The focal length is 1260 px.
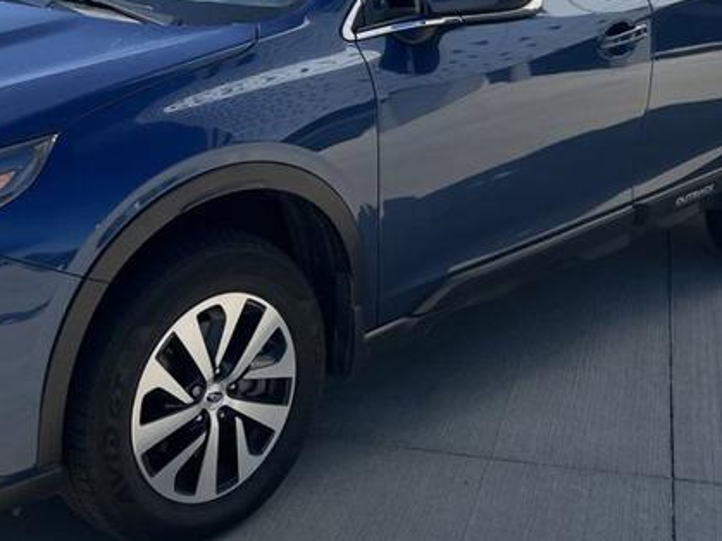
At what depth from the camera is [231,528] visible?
10.3 feet

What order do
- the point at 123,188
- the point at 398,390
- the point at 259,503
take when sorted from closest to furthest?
1. the point at 123,188
2. the point at 259,503
3. the point at 398,390

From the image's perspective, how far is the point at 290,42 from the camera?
3.00 m

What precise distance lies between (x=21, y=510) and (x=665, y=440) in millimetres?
1836

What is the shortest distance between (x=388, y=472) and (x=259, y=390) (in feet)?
1.89

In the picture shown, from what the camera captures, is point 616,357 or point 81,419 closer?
point 81,419

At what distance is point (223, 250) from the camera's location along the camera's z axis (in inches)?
113

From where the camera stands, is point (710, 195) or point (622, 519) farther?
point (710, 195)

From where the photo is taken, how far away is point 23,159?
2.49m

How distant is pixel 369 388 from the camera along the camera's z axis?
403cm

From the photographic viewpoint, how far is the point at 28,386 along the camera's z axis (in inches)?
99.7

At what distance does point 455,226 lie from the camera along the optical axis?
3497 mm

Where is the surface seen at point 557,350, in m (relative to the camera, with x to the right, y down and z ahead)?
(0.66, 0.27, 4.36)

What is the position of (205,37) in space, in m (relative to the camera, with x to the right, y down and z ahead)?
(-0.36, -0.55, 2.95)

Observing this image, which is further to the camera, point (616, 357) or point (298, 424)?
point (616, 357)

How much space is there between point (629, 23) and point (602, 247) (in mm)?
700

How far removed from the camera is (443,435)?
3731 millimetres

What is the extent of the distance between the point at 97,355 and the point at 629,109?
2.05m

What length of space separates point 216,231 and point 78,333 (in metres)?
0.48

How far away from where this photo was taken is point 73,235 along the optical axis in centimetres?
252

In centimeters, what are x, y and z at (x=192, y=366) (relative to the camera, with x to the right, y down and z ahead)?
(-39, 22, 291)

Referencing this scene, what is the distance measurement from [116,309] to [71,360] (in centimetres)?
16

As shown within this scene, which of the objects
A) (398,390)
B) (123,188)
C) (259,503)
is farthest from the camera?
(398,390)
